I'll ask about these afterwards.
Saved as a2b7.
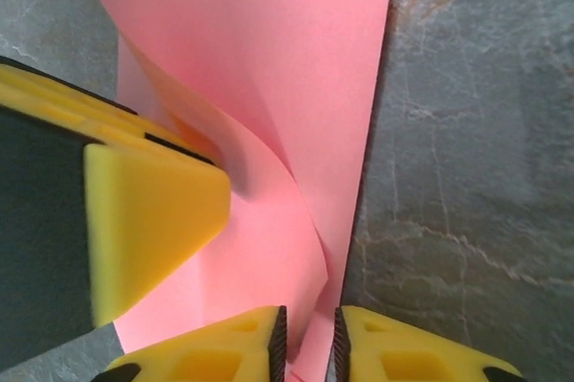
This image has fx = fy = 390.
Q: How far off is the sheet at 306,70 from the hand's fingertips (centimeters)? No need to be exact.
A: 6 centimeters
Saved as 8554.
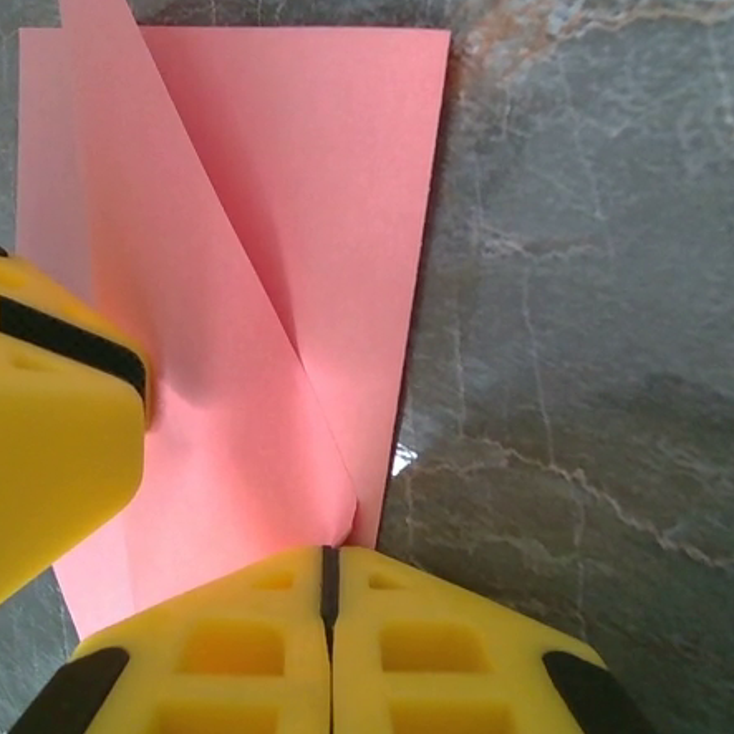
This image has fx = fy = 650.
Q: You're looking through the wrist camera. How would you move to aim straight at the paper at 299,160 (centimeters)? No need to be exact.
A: left: 1 centimeter; up: 6 centimeters
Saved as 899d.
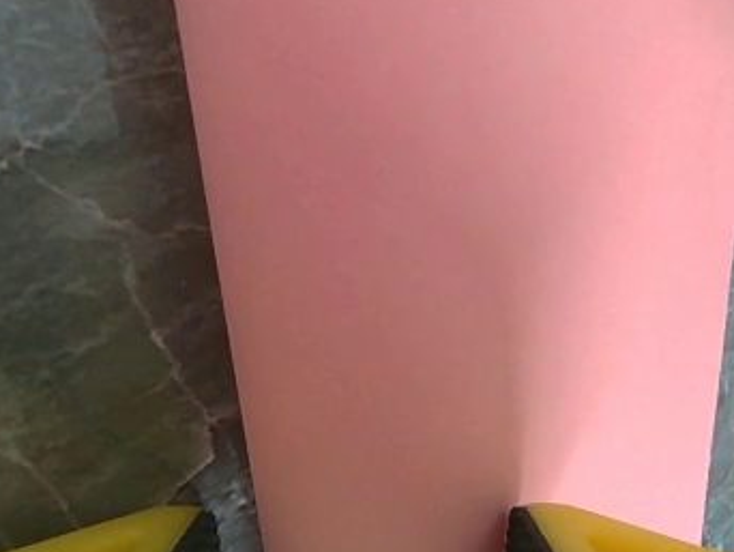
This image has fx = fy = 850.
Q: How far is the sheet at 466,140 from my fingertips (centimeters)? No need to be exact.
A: 5 centimeters
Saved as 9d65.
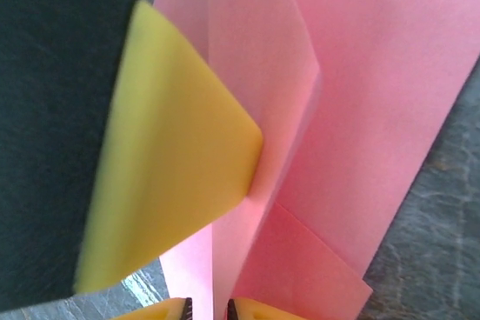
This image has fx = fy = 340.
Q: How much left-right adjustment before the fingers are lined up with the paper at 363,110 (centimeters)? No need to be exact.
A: right: 3 centimeters
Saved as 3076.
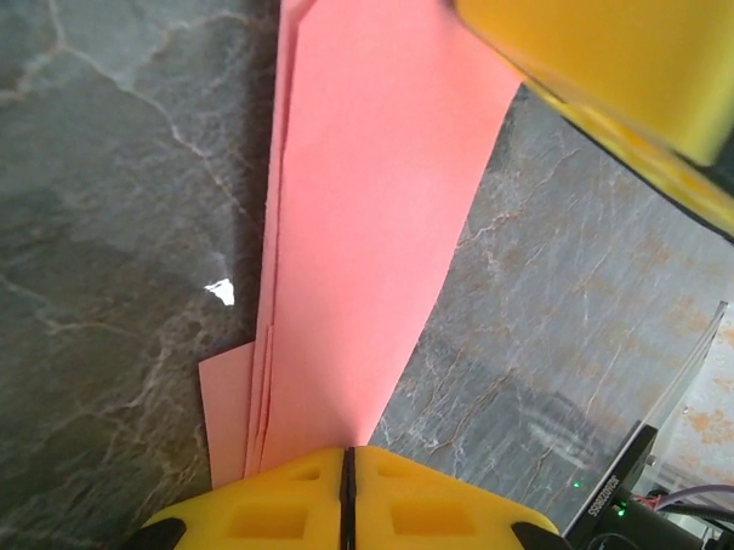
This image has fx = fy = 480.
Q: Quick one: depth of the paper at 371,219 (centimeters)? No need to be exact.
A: 7 centimeters
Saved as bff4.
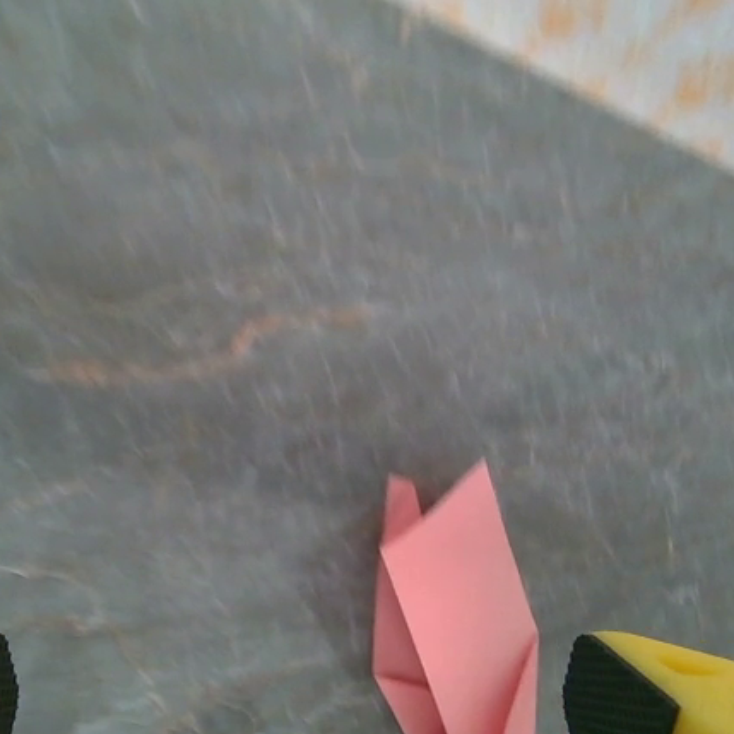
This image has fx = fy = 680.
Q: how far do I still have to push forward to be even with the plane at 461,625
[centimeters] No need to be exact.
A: 18 centimeters
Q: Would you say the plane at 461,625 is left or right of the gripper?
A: right
